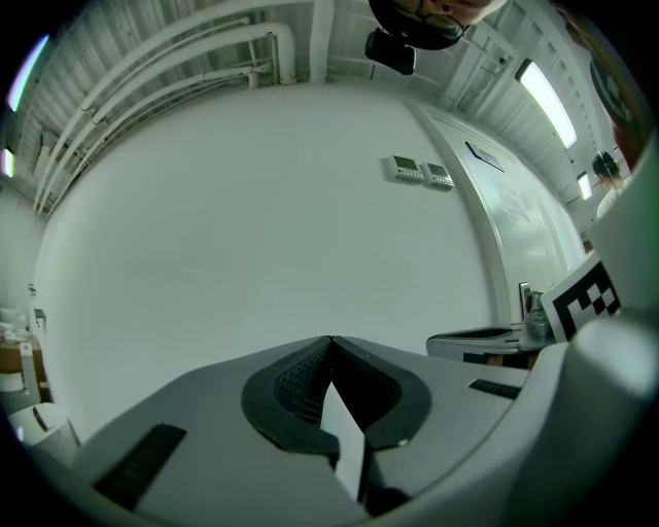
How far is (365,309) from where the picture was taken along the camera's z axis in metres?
0.259

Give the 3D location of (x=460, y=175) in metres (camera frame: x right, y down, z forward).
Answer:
(0.456, -0.304, 0.405)

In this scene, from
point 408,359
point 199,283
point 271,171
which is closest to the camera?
point 408,359

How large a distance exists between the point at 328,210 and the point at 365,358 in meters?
0.287

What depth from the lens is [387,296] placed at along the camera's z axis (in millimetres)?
268

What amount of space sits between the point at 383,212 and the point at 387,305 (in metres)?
0.197

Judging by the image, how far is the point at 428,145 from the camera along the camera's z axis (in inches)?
17.76

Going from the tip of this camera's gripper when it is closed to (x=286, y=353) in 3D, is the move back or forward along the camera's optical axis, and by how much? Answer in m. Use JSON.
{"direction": "back", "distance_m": 0.032}

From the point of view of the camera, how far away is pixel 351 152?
1.242 feet

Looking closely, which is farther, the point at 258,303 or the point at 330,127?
the point at 330,127

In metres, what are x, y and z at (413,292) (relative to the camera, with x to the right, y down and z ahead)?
(0.160, 0.058, 0.275)

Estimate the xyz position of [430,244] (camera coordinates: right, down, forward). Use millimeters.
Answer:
(226, -41, 311)

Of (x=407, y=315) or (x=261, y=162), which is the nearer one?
(x=407, y=315)

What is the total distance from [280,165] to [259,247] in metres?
0.227

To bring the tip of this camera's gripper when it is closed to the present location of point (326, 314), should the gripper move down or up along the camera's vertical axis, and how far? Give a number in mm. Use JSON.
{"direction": "down", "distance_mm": 33}

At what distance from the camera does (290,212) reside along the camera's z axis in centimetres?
30.3

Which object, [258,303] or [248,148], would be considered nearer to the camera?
[258,303]

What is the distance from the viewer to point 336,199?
0.323 metres

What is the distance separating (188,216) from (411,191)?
55.0 centimetres

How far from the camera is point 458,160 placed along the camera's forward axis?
413mm

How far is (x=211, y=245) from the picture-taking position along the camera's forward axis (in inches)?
10.59

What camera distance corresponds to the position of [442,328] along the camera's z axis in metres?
0.258

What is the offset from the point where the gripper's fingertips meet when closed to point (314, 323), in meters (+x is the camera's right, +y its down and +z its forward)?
(-0.033, 0.047, 0.135)

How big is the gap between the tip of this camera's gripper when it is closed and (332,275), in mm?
165

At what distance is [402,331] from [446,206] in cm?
35.4

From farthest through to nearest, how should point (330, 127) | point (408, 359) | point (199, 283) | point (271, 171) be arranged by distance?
point (330, 127) → point (271, 171) → point (199, 283) → point (408, 359)

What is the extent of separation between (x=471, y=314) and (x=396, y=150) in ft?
1.653
